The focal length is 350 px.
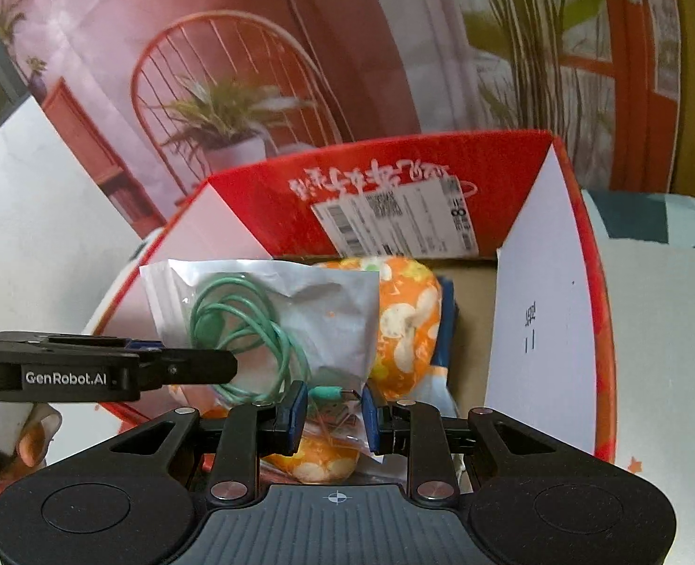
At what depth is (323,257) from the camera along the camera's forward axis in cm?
34.9

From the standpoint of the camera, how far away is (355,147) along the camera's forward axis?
0.807 feet

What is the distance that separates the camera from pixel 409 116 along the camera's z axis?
0.46 metres

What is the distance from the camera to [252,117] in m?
0.52

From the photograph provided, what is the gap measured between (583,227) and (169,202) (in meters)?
0.83

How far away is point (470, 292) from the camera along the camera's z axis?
0.28 meters

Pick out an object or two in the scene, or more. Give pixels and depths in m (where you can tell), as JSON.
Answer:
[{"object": "coiled green cable", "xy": [265, 325]}, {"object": "orange flowered soft pack", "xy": [406, 320], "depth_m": 0.186}, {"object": "open red cardboard box", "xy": [274, 207], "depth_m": 0.317}]

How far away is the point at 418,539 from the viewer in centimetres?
4.3

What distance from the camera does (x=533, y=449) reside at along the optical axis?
0.07 metres

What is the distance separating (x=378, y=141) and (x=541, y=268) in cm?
14.0

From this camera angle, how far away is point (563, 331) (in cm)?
13.2

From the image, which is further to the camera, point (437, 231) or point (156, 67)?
point (156, 67)

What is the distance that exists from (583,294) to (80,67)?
0.86 meters

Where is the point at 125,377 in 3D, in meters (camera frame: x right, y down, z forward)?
(-0.096, 0.040, 0.126)

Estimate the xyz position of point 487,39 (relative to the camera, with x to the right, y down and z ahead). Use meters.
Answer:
(0.171, -0.297, 0.328)

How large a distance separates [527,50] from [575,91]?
3.11 inches

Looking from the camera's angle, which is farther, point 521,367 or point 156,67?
point 156,67

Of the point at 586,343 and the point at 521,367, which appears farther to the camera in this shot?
the point at 521,367
